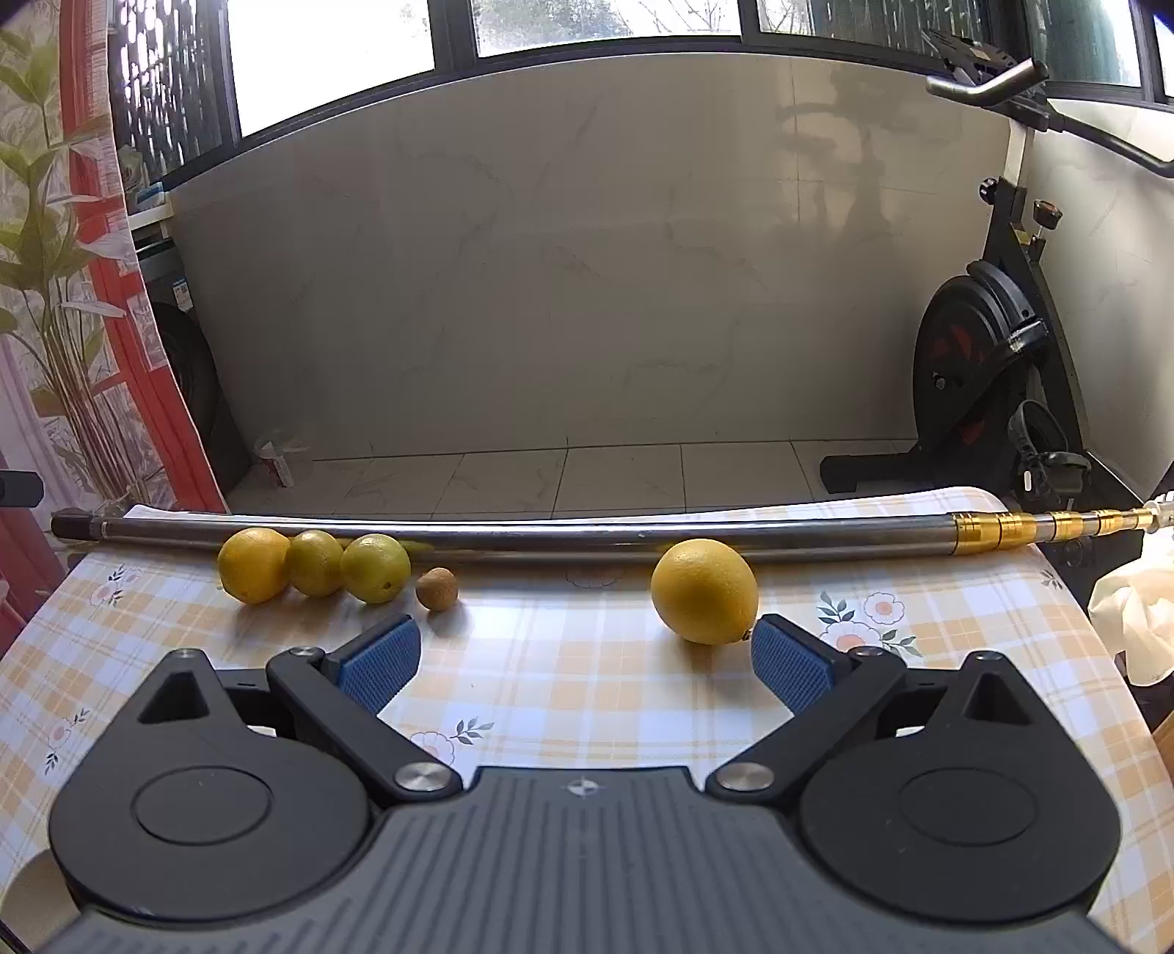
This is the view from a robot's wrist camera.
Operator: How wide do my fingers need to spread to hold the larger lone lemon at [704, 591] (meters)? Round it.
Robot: Approx. 0.06 meters.
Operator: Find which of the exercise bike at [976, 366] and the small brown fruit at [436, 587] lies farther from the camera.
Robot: The exercise bike.
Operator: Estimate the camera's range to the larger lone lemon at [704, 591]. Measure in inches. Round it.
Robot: Approx. 11 inches.
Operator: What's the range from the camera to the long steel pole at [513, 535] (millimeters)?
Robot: Approx. 363 millimeters.
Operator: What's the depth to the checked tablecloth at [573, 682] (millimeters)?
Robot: Approx. 285 millimeters.
